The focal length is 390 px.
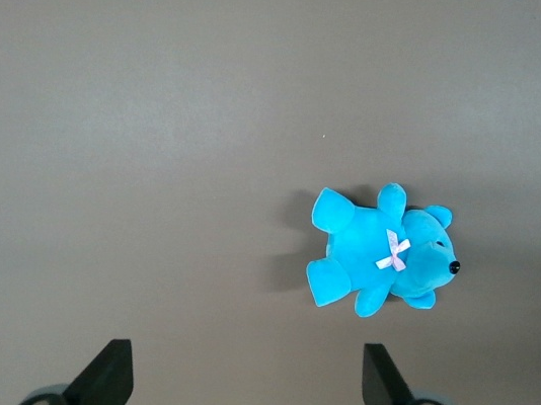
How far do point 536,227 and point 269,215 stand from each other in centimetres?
36.5

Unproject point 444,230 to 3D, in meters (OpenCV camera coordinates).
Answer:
(0.241, 0.039, 0.541)

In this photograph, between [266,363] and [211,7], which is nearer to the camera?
[211,7]

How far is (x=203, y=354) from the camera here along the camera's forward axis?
0.583 meters

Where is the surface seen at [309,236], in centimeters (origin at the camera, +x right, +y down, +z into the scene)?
(5.5, 4.9, 55.6)

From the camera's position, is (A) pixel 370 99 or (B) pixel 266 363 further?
(B) pixel 266 363

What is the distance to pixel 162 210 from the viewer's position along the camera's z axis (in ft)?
1.819

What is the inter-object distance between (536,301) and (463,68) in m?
0.339

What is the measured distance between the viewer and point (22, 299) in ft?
1.916

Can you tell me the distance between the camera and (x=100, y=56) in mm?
530

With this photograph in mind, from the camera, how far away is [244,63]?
52.2 cm

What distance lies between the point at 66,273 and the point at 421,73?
57.0 centimetres

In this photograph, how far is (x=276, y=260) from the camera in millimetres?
557

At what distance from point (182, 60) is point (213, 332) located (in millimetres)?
386

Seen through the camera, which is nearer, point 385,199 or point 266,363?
point 385,199

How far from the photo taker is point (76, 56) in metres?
0.532

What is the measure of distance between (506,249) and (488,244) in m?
0.025

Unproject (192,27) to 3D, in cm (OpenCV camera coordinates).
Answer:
(-10.1, -22.7, 51.9)

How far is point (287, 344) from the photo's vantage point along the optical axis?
0.574 metres

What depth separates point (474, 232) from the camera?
21.04 inches

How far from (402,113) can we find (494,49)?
0.452 feet
